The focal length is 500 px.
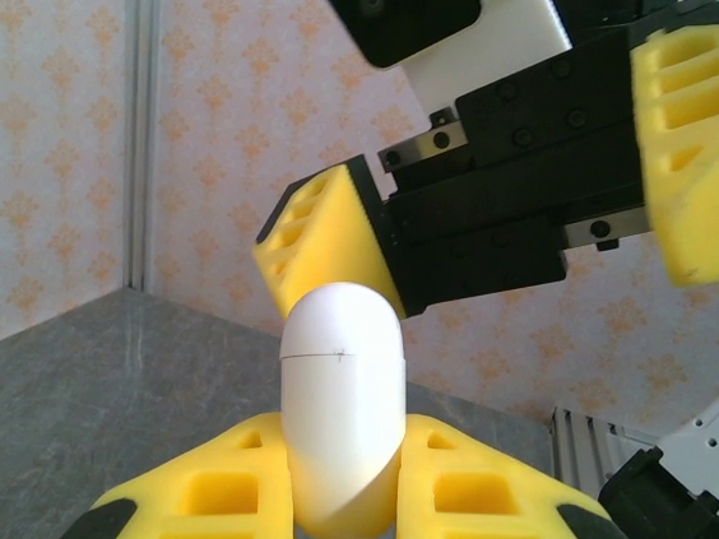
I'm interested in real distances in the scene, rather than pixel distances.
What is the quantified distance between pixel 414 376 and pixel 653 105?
0.716 meters

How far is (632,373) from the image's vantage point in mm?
685

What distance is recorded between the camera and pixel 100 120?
73.6cm

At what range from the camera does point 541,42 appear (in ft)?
0.489

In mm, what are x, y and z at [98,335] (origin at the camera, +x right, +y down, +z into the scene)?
(-367, 93, 689)

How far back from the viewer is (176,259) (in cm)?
86.5

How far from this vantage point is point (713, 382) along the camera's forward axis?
660mm

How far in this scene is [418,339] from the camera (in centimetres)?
76.3

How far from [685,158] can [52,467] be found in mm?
557

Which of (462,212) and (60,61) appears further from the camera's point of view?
(60,61)

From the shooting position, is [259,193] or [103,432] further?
[259,193]

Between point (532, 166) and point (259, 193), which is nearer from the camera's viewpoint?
point (532, 166)

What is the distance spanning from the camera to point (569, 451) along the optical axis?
63.9cm

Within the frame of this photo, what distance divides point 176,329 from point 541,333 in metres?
0.529

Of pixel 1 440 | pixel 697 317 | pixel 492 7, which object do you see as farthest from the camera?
pixel 697 317

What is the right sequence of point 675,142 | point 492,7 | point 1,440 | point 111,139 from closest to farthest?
point 675,142, point 492,7, point 1,440, point 111,139

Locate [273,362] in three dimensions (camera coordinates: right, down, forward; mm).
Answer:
(-123, 132, 711)

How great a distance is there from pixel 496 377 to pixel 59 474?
561 millimetres

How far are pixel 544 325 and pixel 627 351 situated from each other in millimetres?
108

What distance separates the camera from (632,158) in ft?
0.472

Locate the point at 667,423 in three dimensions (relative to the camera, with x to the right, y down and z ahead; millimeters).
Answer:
(413, 207, 690)

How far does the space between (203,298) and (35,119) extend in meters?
0.377

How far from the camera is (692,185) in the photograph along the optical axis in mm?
77
